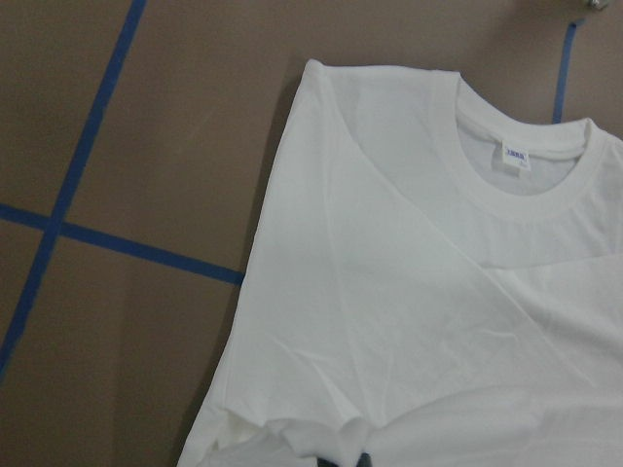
| the collar at column 526, row 196 depth (cm) | 42.4 |
| camera-to-point at column 116, row 407 distance (cm) | 31.5 |
| the point at column 324, row 397 depth (cm) | 34.4 |
| farther of the point at column 1, row 125 and the point at column 470, row 382 | point at column 470, row 382 |
| the point at column 191, row 95 camera depth (cm) | 36.2 |
| estimated depth of the point at column 277, row 397 (cm) | 33.4 |
